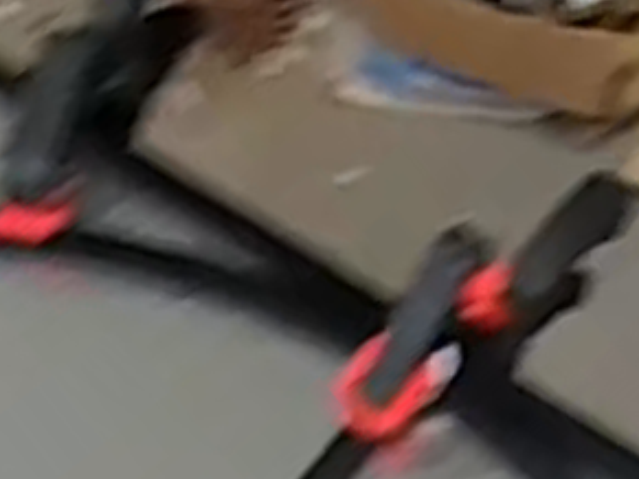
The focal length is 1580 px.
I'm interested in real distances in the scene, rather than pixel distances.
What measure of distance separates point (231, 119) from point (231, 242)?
1.122 metres

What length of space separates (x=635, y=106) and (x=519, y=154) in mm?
133

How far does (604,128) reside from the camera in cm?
162.4

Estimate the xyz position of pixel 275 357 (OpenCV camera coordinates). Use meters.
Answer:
(-0.018, 0.049, 0.662)

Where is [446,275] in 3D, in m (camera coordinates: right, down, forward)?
(0.052, 0.015, 0.638)

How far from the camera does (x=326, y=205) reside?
5.642 feet

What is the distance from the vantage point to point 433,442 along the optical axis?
0.643 m

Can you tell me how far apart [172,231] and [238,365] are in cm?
7.4

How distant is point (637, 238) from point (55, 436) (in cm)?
101.6

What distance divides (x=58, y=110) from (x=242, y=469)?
18.0cm

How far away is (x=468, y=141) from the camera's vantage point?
1.662 m

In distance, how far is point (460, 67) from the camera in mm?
1695

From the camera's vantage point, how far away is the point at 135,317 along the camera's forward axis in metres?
0.675

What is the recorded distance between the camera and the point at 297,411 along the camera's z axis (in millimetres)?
652

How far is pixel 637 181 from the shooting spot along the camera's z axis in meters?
1.638

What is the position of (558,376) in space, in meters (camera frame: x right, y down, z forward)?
(0.223, 0.128, 1.460)

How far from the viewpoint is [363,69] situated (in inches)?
69.00
